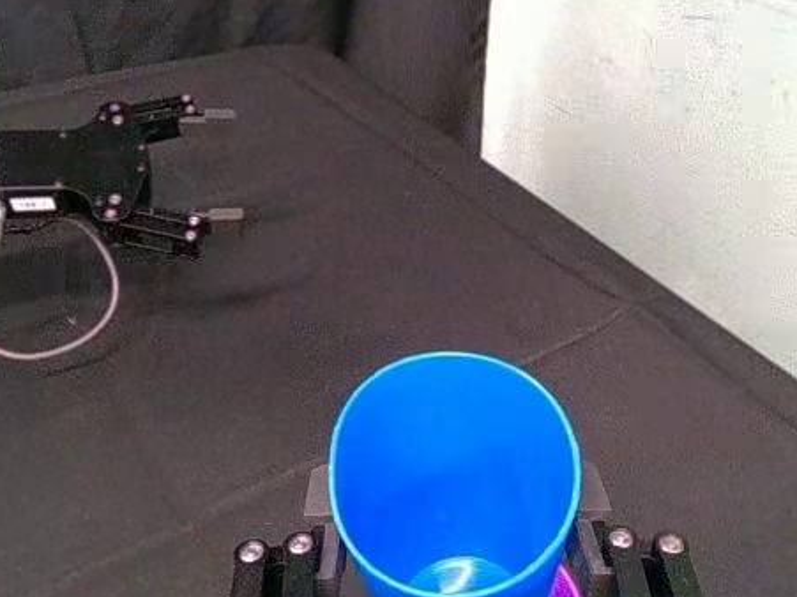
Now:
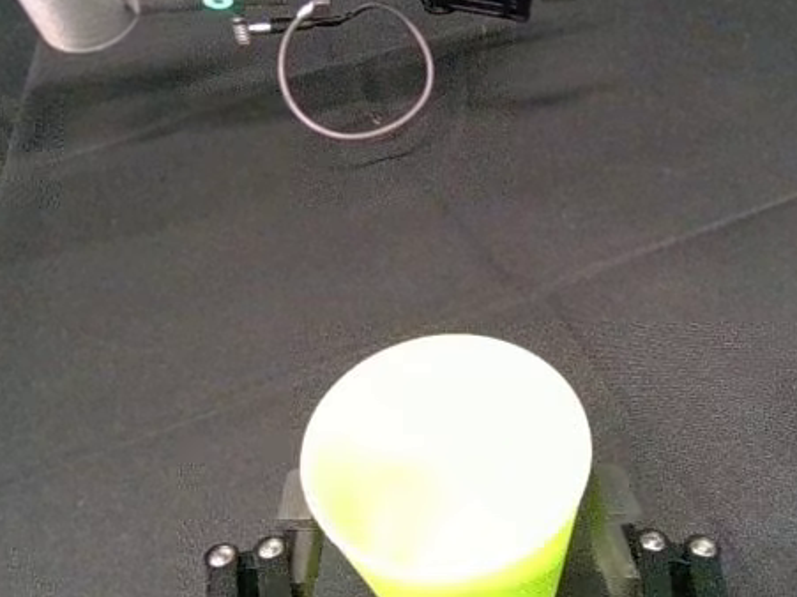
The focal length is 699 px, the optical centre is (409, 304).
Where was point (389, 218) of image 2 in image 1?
[69, 439]
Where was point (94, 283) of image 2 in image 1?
out of view
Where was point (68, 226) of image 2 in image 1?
out of view
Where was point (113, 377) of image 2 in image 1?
out of view
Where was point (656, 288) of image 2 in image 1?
[300, 514]
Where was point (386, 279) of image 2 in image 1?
[55, 514]
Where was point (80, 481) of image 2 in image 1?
out of view
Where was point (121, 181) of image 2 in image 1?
out of view
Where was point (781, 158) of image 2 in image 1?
hidden
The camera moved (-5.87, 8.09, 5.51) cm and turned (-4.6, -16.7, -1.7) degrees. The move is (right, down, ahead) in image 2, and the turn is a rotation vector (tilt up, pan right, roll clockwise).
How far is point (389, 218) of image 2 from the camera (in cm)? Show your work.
In image 1: (69, 439)
Lens distortion: small
Corrected for the turn = (69, 439) rotated by (4.6, 16.7, 1.7) degrees = (295, 366)
Shift in y = 366 − 218 = 148 px
Pixels from centre = 366 − 304 = 62 px
Depth = (focal length × move down − pixels from centre × move ahead) / shift = (699 × 8.09 − 62 × 5.51) / 148 = (5654.91 − 341.62) / 148 = 5313.29 / 148 = 35.9 cm
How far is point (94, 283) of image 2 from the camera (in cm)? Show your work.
In image 1: out of view, so can't triangulate
Depth ≈ 35.4 cm
